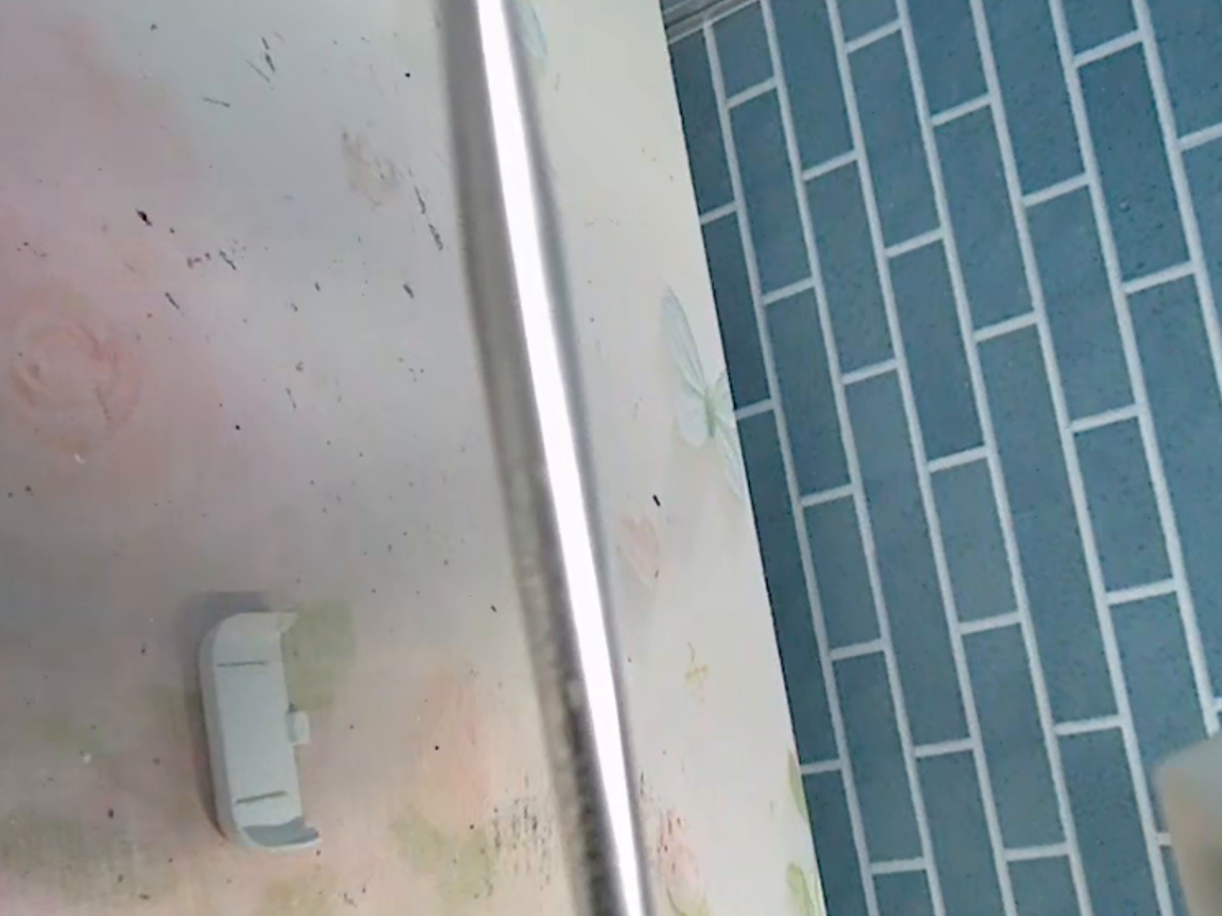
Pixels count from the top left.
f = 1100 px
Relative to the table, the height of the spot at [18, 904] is 0 millimetres.
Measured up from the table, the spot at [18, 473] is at 0 millimetres.
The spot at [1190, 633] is 209 millimetres above the table.
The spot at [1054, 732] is 129 millimetres above the table.
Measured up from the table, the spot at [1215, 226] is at 262 millimetres.
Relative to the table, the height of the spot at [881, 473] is 59 millimetres.
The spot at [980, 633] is 99 millimetres above the table.
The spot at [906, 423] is 80 millimetres above the table.
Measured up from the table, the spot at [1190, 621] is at 210 millimetres.
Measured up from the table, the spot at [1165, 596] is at 201 millimetres.
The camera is 220 millimetres above the table.
